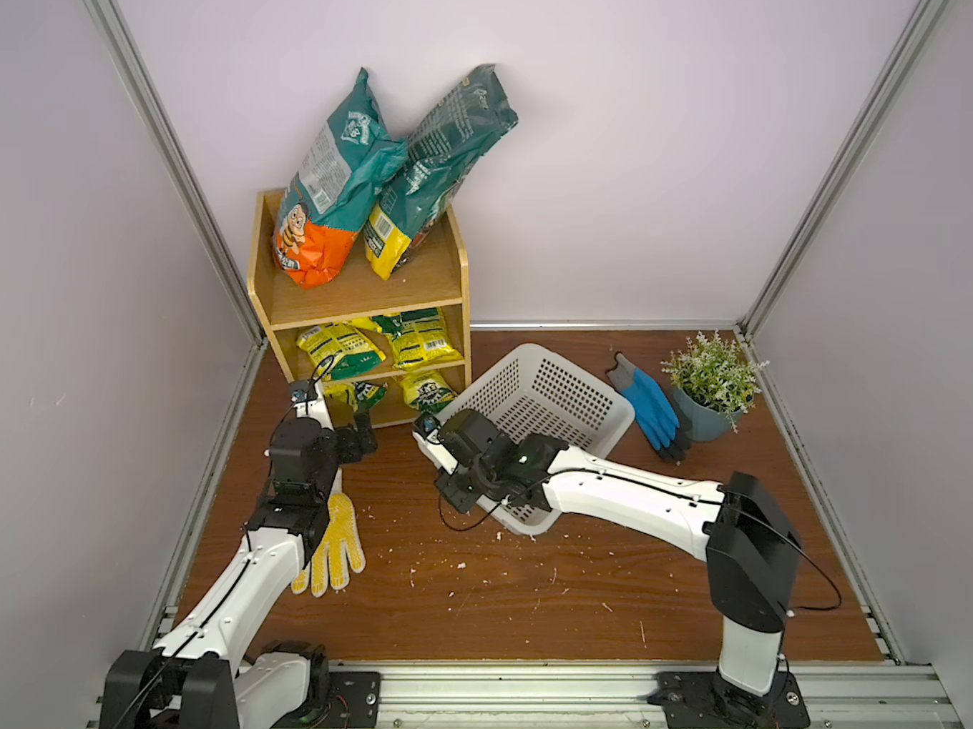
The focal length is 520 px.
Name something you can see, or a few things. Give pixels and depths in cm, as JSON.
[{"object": "potted green plant", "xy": [715, 383], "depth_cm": 91.4}]
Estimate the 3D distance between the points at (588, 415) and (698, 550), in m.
0.548
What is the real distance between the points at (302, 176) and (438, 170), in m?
0.217
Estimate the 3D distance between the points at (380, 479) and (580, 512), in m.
0.505
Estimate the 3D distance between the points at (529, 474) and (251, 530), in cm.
32.6
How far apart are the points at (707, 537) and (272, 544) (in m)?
0.448
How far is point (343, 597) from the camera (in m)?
0.852
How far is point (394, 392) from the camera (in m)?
1.086
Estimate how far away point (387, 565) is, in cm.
88.1
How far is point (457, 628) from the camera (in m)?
0.822
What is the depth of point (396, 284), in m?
0.858
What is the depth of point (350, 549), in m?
0.892
